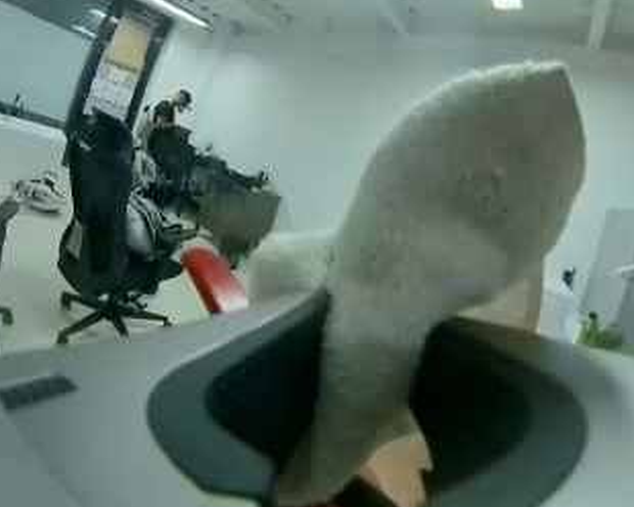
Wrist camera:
Operator: Let me know the depth of the point at 107,201. Measure in inches. Answer in JSON.
Robot: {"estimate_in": 47.1}
Operator: What's the distance from my viewpoint to the point at 97,170 (inches)? Answer in JSON.
Robot: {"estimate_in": 45.4}
Operator: Which of these is closer to the viewer: the point at 424,150 or the point at 487,21? Answer in JSON.
Robot: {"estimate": "point at 424,150"}
Operator: At what distance from the camera does the point at 348,21 appear (inches)? Answer in JSON.
Robot: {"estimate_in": 103.9}
Operator: Camera distance of the point at 399,293 (inches)? Answer in JSON.
Robot: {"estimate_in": 3.1}
Operator: What distance separates the point at 630,252 from the camera (inches)? Answer in JSON.
Robot: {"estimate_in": 44.8}
